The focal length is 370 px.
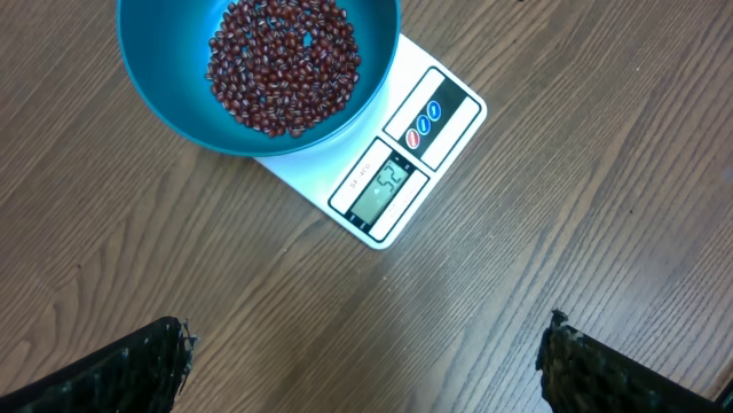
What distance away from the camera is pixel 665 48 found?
1.063ft

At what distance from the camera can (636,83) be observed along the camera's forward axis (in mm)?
323

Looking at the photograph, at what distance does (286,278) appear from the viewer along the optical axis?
1.029 ft

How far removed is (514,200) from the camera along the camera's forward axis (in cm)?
31.8

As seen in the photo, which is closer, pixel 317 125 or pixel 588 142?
pixel 317 125

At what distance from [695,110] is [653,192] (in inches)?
3.21

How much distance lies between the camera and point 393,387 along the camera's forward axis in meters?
0.31

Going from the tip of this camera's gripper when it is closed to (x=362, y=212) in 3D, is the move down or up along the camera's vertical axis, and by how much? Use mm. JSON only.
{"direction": "up", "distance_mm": 29}

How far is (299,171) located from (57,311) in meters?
0.24

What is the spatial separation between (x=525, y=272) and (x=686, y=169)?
0.554 feet

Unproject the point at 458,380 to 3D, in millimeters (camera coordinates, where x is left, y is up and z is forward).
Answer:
(-77, -146, 313)

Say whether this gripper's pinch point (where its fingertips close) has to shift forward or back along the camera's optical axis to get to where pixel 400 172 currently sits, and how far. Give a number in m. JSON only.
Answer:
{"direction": "forward", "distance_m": 0.206}

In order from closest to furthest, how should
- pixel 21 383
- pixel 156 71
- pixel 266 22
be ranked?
pixel 156 71, pixel 266 22, pixel 21 383

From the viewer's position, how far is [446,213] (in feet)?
1.04

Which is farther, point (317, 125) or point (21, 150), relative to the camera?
point (21, 150)

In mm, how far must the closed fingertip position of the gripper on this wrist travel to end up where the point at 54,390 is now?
61

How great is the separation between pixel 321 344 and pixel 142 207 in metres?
0.19

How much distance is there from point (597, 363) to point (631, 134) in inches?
12.64

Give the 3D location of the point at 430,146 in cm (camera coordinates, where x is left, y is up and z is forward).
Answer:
(-5.0, 5.0, 30.2)

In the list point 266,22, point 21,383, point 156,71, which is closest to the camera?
point 156,71

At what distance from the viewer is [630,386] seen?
0.07 meters

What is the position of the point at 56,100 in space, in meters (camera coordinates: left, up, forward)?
(0.269, 0.092, 0.318)

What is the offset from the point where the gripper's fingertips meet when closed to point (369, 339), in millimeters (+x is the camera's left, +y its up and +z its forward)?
(-2, -77, 218)

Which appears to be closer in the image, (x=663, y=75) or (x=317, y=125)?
(x=317, y=125)

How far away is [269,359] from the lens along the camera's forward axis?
31.1cm

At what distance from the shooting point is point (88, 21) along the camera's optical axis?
1.050ft

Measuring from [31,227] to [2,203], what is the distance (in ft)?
0.10
